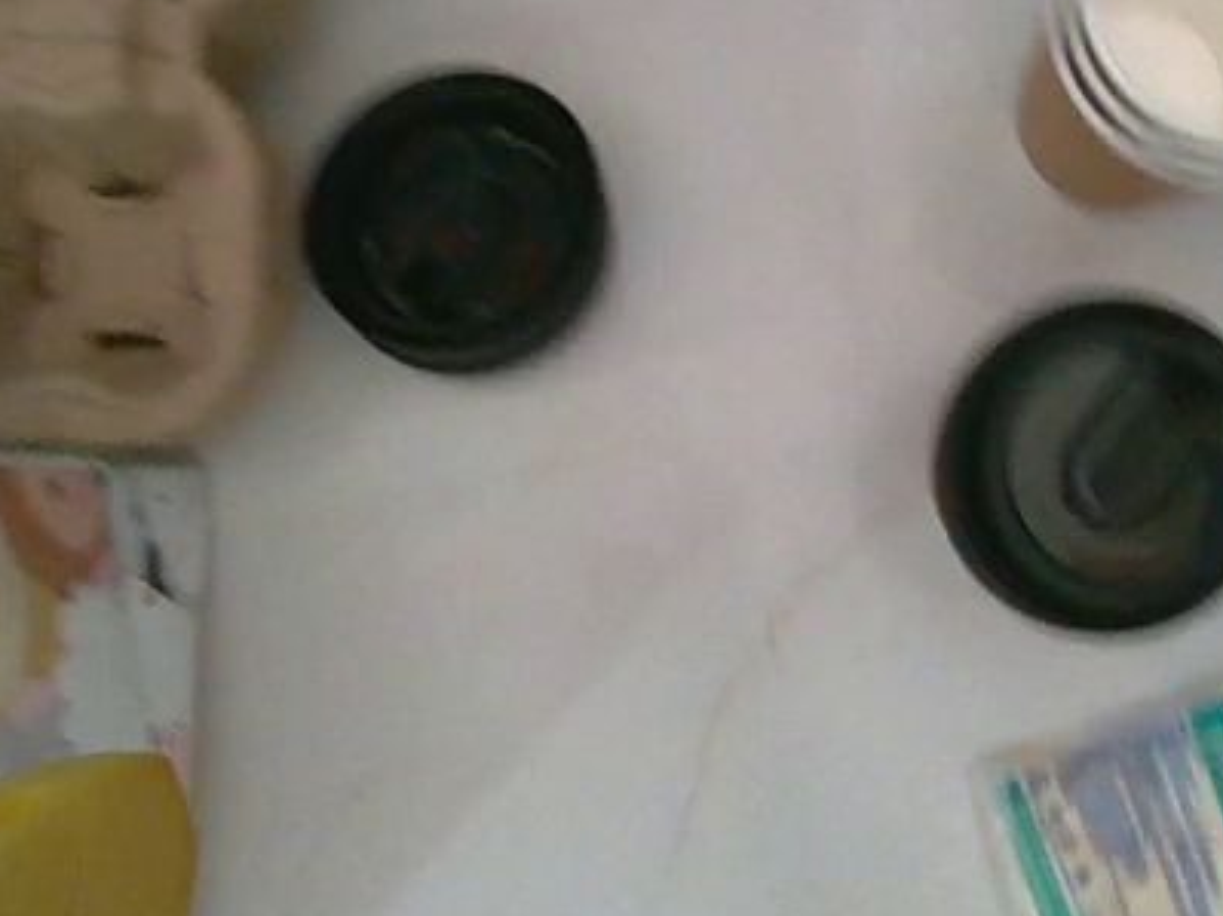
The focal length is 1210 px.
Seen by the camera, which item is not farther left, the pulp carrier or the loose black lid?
the loose black lid

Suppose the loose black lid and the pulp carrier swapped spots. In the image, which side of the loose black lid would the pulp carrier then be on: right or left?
right

